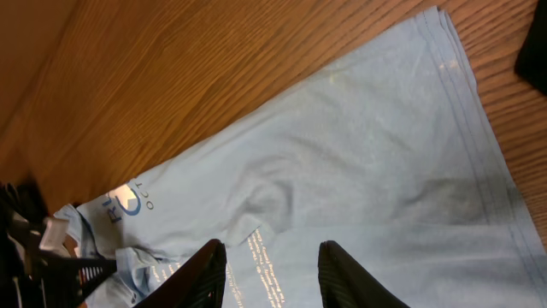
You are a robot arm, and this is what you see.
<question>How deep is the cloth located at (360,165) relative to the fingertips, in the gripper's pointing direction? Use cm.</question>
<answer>16.2 centimeters</answer>
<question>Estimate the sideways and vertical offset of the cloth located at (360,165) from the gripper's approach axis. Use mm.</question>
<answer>right by 83 millimeters / down by 48 millimeters</answer>
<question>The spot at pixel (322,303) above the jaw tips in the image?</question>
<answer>no</answer>
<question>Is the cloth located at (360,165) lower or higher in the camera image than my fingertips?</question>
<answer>higher</answer>
